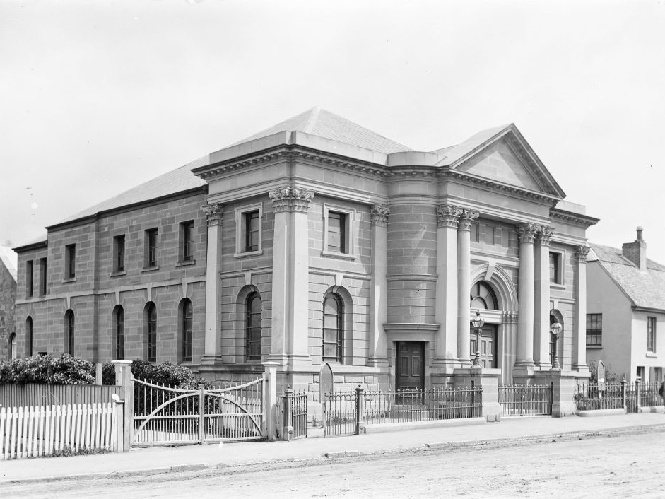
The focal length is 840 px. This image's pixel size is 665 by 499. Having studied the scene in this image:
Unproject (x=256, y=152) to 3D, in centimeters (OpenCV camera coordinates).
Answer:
(-257, -330, 2846)

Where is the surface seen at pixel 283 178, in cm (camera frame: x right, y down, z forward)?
(-163, -237, 2805)

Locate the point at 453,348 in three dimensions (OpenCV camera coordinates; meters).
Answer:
(4.35, 3.55, 30.29)

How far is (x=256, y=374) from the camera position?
2829 centimetres

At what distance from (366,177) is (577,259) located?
564 inches

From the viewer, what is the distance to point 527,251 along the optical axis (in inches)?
1363

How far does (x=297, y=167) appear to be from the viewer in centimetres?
2804

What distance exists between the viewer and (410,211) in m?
30.6

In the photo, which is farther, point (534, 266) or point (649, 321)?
point (649, 321)

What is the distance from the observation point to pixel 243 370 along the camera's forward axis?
1133 inches

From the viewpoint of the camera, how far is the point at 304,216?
2815 cm

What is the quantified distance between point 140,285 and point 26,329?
12465 mm

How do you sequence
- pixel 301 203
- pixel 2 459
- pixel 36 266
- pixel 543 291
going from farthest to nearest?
pixel 36 266 → pixel 543 291 → pixel 301 203 → pixel 2 459

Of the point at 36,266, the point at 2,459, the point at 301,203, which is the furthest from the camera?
the point at 36,266

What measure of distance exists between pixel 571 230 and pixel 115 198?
22270mm

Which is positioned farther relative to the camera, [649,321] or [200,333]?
[649,321]

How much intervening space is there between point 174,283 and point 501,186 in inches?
535

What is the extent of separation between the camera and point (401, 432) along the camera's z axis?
2357cm

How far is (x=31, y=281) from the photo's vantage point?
4609 centimetres

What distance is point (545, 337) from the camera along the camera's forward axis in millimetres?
35338

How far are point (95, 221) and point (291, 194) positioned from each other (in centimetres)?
1533

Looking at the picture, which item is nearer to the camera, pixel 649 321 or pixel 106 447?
pixel 106 447

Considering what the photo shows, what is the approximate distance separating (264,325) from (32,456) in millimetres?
12438
